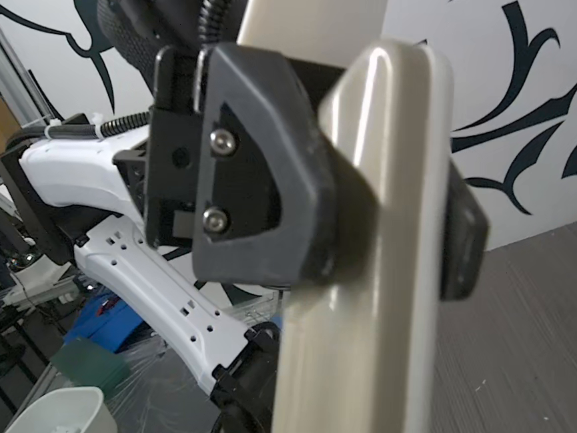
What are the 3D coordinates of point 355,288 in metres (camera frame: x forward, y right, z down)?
(0.078, 0.012, 0.012)

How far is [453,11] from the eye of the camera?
60.2 centimetres

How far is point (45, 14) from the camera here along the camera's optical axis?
616 millimetres

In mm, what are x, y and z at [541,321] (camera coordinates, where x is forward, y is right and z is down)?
(520, 294, 116)

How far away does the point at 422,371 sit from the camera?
0.075 m

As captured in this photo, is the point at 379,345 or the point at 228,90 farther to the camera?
the point at 228,90

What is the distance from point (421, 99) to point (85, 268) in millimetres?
461

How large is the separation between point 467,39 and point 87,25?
521 mm

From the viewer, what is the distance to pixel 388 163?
77 mm

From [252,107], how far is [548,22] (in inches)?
25.56

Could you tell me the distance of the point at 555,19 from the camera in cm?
60.1

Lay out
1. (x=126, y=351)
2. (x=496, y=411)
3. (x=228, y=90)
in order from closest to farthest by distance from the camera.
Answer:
(x=228, y=90)
(x=496, y=411)
(x=126, y=351)

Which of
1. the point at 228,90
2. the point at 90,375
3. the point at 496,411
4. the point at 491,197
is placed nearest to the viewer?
the point at 228,90

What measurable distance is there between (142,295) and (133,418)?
0.303 metres

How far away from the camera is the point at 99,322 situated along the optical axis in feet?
2.951

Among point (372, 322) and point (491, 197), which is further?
point (491, 197)

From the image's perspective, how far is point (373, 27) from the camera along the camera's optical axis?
145 mm

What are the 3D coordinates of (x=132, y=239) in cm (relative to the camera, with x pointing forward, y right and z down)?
(46.8, -16.4, 2.4)

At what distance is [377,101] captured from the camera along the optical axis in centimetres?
8.0

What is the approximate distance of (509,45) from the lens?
0.618m

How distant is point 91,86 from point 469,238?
2.232 ft

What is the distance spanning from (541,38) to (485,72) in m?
0.078
